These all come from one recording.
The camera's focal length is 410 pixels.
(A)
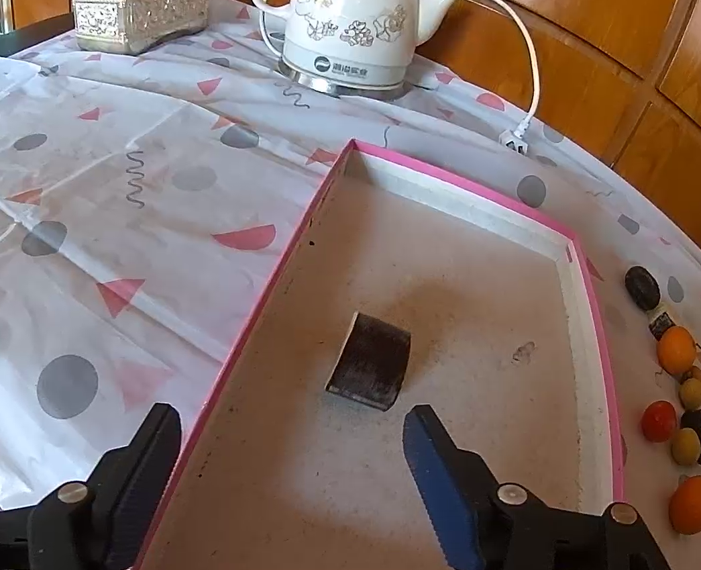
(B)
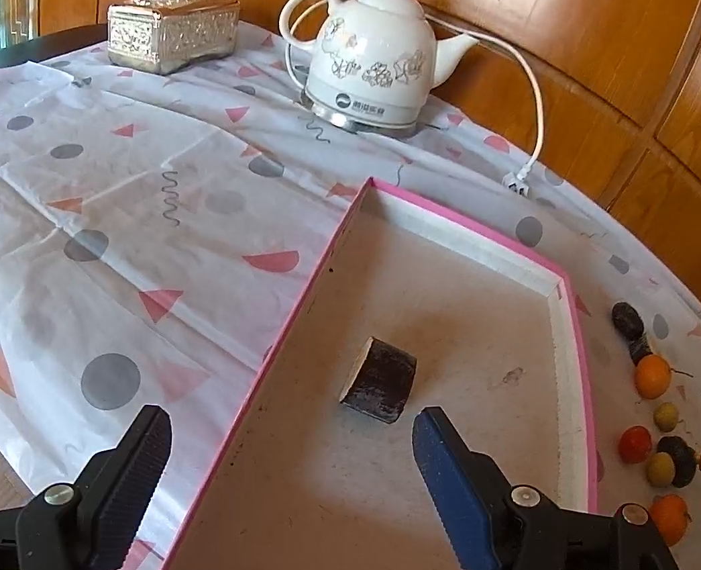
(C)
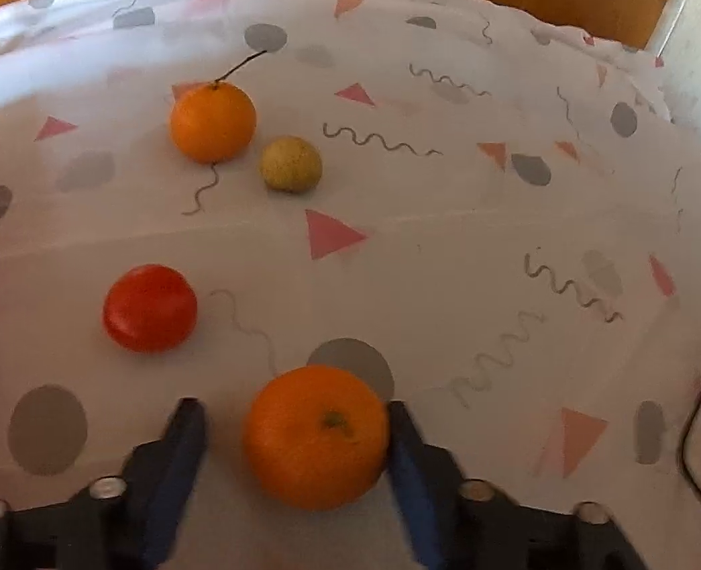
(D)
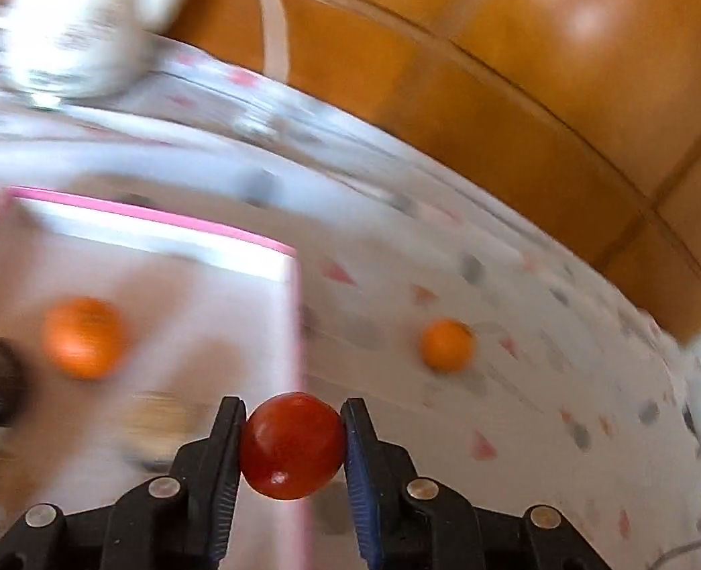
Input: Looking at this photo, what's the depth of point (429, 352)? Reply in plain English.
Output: The camera sees point (429, 352) at a depth of 300 mm.
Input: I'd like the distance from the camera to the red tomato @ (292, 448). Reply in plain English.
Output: The red tomato @ (292, 448) sits 95 mm from the camera.
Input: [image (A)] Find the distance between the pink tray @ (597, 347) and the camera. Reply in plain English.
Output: The z-distance from the camera to the pink tray @ (597, 347) is 217 mm.
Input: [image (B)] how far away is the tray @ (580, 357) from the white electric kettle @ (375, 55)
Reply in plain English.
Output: distance from the white electric kettle @ (375, 55) to the tray @ (580, 357) is roughly 358 mm
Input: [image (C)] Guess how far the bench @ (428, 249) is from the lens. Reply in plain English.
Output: The image puts the bench @ (428, 249) at a depth of 182 mm.
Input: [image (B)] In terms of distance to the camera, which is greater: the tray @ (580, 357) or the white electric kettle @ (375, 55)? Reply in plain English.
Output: Comparing how far the tray @ (580, 357) and the white electric kettle @ (375, 55) are from the camera, the farther is the white electric kettle.
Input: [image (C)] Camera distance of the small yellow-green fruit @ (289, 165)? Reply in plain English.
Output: The small yellow-green fruit @ (289, 165) is at a depth of 172 mm.
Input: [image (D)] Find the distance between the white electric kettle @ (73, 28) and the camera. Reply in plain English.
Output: Along the camera's viewing axis, the white electric kettle @ (73, 28) is 247 mm out.
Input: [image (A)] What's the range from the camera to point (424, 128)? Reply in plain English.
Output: From where the picture was taken, point (424, 128) is about 380 mm away.
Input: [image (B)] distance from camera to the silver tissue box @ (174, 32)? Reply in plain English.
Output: Judging by eye, the silver tissue box @ (174, 32) is 432 mm from the camera.
